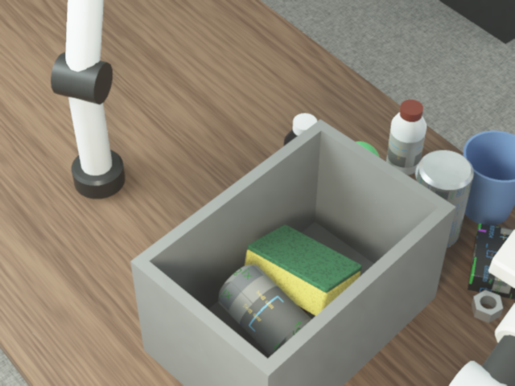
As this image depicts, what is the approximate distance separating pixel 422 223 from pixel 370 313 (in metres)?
0.112

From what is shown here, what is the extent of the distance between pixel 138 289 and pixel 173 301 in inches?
2.65

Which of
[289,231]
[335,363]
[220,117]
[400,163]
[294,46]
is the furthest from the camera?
[294,46]

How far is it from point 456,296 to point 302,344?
32.0cm

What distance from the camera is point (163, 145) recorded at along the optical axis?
1397 mm

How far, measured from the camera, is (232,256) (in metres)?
1.179

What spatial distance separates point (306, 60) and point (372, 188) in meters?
0.409

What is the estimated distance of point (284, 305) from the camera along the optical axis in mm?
1080

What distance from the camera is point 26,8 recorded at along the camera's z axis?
1.605m

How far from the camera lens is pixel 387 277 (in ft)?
3.455

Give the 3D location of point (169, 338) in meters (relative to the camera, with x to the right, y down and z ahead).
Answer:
(-0.097, 0.160, 1.089)

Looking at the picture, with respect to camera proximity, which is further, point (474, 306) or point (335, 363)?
point (474, 306)

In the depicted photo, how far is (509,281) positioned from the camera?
1024 mm

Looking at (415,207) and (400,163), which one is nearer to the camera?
(415,207)

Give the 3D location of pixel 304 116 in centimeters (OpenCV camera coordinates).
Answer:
(6.0, -9.8, 126.3)

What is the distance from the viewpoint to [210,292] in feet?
3.896

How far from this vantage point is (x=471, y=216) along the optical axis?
1.302 meters
